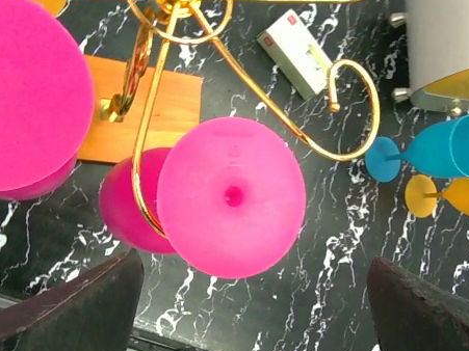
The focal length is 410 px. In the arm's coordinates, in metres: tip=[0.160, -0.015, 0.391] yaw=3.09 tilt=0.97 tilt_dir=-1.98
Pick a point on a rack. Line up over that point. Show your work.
Rack: pixel (146, 114)
Going straight down, the gripper lands at: (216, 253)
Gap right in the picture ~ -0.028 m
Gap up in the picture ~ 0.064 m
Picture right, in the arm's axes = (cos(yaw), sin(yaw)) = (cos(3.09), sin(3.09)) = (-0.999, 0.052)
Picture up, in the arm's axes = (-sin(yaw), cos(yaw)) = (-0.052, -0.999)
Move = gap right * picture right + gap up * picture up = -0.028 * (-0.999, 0.052) + 0.064 * (-0.052, -0.999) = (0.025, -0.065) m
Target = tip + move = (0.160, -0.015) + (0.025, -0.065) = (0.185, -0.080) m
Distance to move = sqrt(0.025**2 + (-0.065)**2) = 0.070 m
Lined up already (within 0.02 m)? 0.070 >= 0.02, so no
